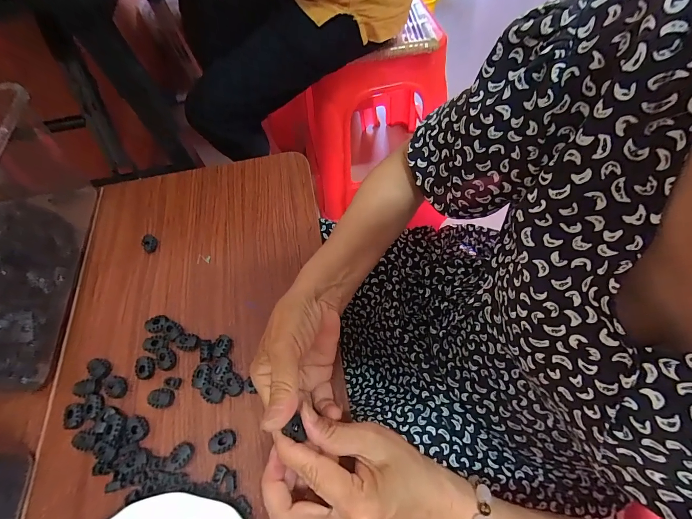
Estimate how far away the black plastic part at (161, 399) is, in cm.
30.9
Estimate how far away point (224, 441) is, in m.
0.28
